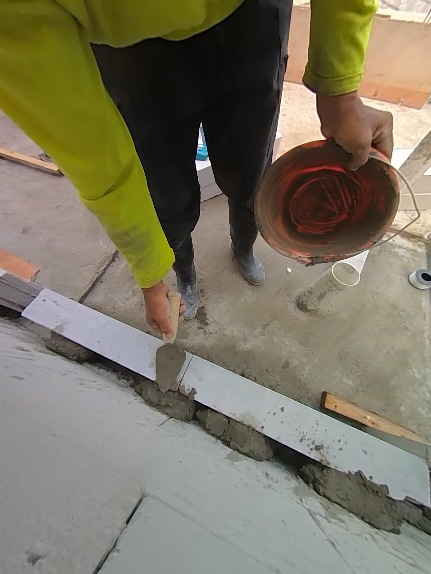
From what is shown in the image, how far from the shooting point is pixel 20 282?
66.7 cm

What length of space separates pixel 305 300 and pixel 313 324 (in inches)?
4.63

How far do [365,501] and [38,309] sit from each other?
0.973 meters

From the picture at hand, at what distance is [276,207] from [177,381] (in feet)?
1.721

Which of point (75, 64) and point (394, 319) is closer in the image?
point (75, 64)

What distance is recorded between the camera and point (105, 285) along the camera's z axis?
2.908 feet

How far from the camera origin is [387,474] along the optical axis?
0.441 metres

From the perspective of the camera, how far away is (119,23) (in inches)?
6.99

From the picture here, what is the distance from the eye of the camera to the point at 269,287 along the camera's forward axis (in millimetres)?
912

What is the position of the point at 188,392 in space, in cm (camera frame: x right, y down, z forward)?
(-7.0, 27.4, 51.6)

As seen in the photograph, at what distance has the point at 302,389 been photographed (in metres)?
0.732

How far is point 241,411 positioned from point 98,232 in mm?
984

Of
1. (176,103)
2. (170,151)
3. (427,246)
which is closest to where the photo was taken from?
(176,103)

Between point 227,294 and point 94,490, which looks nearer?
point 94,490

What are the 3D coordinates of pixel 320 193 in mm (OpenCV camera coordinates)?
(275, -244, 520)

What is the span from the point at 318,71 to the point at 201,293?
715 millimetres

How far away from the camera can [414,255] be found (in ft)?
3.290

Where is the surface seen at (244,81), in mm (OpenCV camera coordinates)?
(52, -367, 355)

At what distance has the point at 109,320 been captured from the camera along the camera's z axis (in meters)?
0.596

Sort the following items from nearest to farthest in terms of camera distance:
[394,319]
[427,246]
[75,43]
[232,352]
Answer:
[75,43], [232,352], [394,319], [427,246]

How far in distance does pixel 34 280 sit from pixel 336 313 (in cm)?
131.4

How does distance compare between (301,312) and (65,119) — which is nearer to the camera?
(65,119)

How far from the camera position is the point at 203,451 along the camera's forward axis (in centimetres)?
37.3
